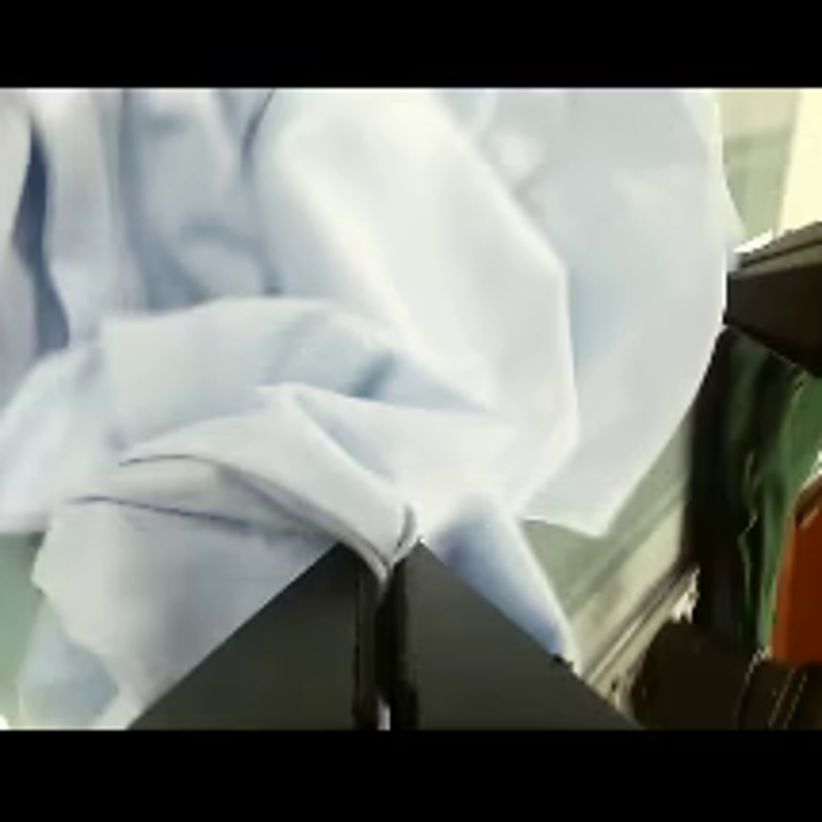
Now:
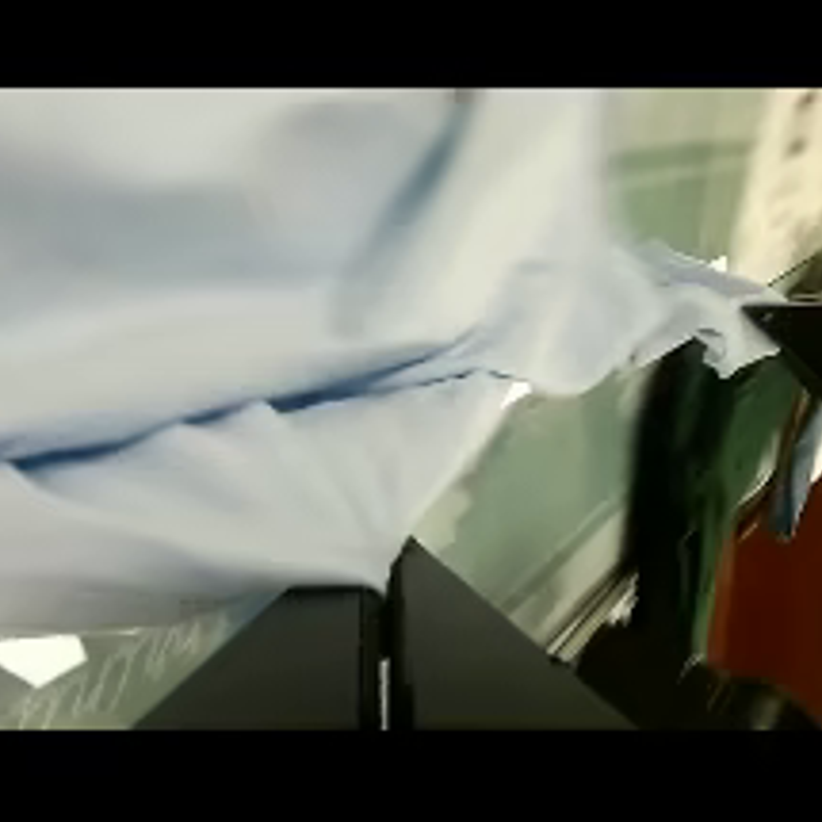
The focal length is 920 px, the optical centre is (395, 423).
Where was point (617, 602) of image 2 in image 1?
[679, 598]
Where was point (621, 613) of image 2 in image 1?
[684, 609]
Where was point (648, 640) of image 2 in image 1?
[711, 640]
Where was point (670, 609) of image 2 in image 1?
[732, 608]
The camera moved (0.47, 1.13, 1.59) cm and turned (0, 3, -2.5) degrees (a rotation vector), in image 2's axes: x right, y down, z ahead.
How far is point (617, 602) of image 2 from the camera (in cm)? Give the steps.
Match in image 1: (679, 598)
Lens distortion: small
Without the rotation = (679, 598) rotated by (0, -3, 2.5) degrees = (619, 606)
Shift in y = 606 − 602 = 4 px, too small to triangulate
Depth ≈ 70.7 cm
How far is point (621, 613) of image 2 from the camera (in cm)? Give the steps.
Match in image 1: (684, 609)
Lens distortion: small
Without the rotation = (684, 609) rotated by (0, -3, 2.5) degrees = (624, 617)
Shift in y = 617 − 613 = 4 px, too small to triangulate
Depth ≈ 71.8 cm
